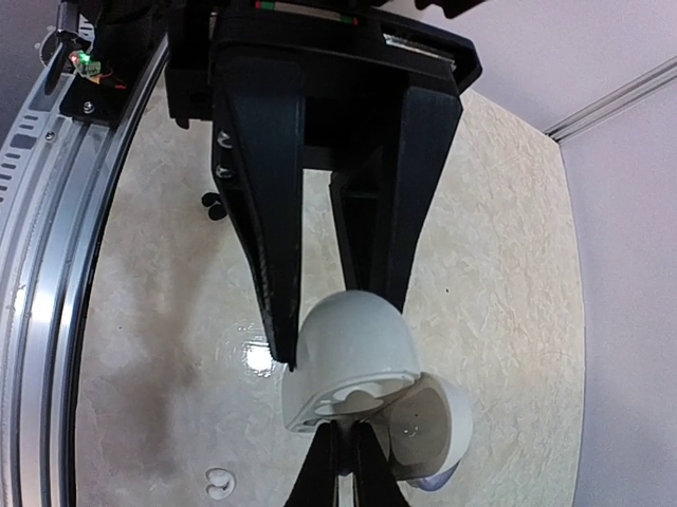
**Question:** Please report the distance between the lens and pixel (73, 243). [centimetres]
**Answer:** 24.9 cm.

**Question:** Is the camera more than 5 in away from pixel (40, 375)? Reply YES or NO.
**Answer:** YES.

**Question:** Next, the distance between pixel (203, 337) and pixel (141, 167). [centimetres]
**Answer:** 16.4 cm.

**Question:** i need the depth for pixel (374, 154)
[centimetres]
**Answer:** 10.8 cm.

